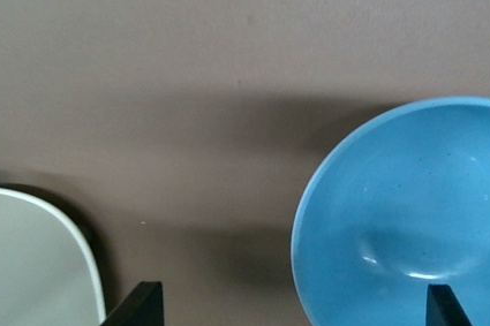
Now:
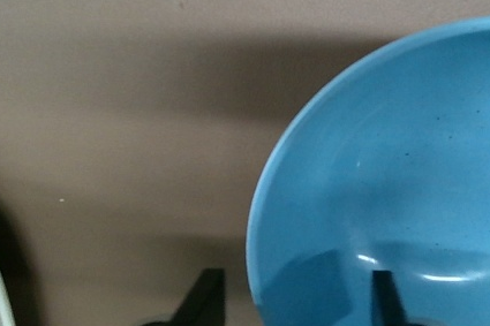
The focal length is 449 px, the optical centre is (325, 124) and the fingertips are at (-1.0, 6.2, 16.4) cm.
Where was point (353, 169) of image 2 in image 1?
[361, 195]
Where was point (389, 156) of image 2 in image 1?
[387, 185]
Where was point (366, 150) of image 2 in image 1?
[370, 181]
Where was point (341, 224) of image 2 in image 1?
[353, 234]
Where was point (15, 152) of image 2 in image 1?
[111, 187]
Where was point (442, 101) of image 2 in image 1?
[422, 148]
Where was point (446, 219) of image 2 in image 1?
[429, 230]
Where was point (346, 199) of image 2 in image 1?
[356, 217]
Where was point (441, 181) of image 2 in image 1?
[424, 203]
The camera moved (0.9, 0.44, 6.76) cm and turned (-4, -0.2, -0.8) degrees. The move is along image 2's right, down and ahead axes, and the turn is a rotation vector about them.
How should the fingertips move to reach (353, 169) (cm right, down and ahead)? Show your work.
Match in image 1: (361, 195)
Lens distortion: small
Without the rotation = (361, 195) rotated by (4, 0.2, 0.8) degrees = (361, 164)
Disparity in x = 361 - 353 = 8 px, too small to triangulate
Depth ≈ 16.3 cm
Right of the camera = (x - centre x) * depth / focal length = (353 - 325) * 16.3 / 449 = 1.0 cm
Down from the camera = (y - centre y) * depth / focal length = (169 - 124) * 16.3 / 449 = 1.6 cm
Offset = (right, down, depth) - fingertips = (1.0, 1.6, 16.3) - (-1.0, 6.2, 16.4) = (2.0, -4.6, -0.1) cm
Would closing now pinch that exact spot? no
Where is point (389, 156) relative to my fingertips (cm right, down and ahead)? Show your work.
Match in image 1: (387, 185)
Lens distortion: small
Without the rotation = (387, 185) rotated by (4, 0.2, 0.8) degrees = (388, 154)
Disparity in y = 154 - 156 = -2 px, too small to triangulate
Depth ≈ 16.1 cm
Right of the camera = (x - centre x) * depth / focal length = (389 - 325) * 16.1 / 449 = 2.3 cm
Down from the camera = (y - centre y) * depth / focal length = (156 - 124) * 16.1 / 449 = 1.1 cm
Offset = (right, down, depth) - fingertips = (2.3, 1.1, 16.1) - (-1.0, 6.2, 16.4) = (3.3, -5.1, -0.3) cm
Would closing now pinch that exact spot? no
